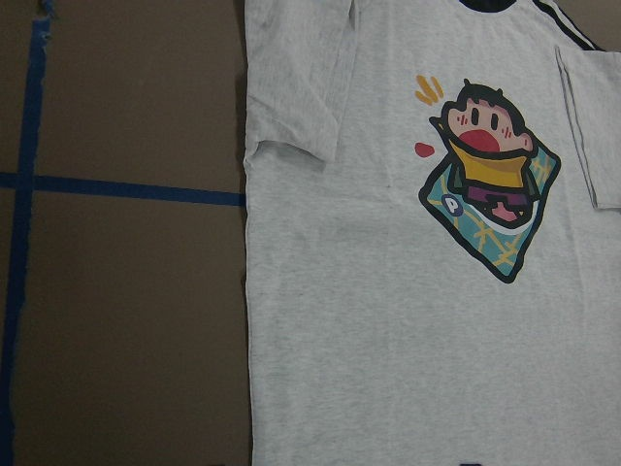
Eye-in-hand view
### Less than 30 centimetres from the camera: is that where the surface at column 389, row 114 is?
No

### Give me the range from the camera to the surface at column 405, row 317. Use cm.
About 38.5 centimetres from the camera.

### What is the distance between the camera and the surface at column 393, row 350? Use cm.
37.4 centimetres from the camera.

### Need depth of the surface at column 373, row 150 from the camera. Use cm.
40.5 centimetres.

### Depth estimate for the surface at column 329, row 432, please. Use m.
I'd say 0.337 metres.

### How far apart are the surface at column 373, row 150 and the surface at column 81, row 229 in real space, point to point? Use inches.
Somewhere around 9.6 inches.

